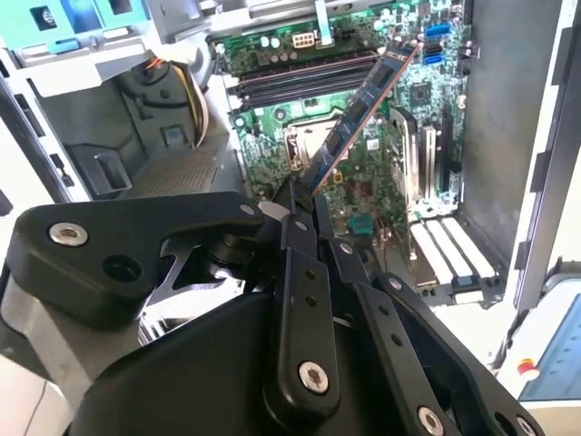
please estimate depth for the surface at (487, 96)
33.7 centimeters from the camera.

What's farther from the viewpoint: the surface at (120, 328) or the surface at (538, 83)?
I'd go with the surface at (538, 83).

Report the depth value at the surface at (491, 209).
About 37.1 centimeters from the camera.

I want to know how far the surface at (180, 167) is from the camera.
Roughly 33.8 centimeters.

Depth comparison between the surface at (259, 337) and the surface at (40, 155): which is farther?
Looks like the surface at (40, 155).

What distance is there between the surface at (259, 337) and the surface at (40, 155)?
Around 23.4 centimeters, point to point.

